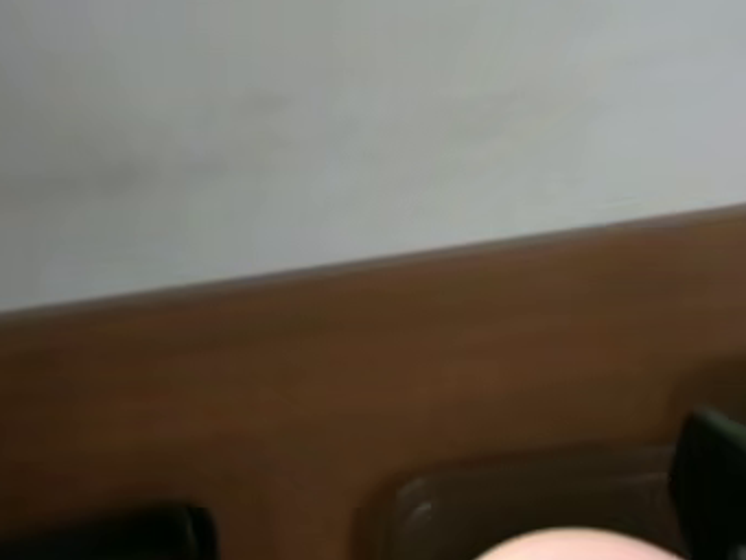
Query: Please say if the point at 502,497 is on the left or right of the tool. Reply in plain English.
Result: The side of the gripper that the point at 502,497 is on is the right.
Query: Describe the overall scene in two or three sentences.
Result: A blurry, tilted view shows a brown, wood-like surface below a pale grey area. Along the bottom edge are a dark item on the left, a dark brown rounded-corner shape with a pale pink rounded object in front of it, and another dark shape on the right.
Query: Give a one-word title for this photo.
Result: Blur
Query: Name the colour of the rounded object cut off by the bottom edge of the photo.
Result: Pale pink
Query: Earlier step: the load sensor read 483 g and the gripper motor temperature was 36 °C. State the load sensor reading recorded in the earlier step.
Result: The load sensor read 483 g.
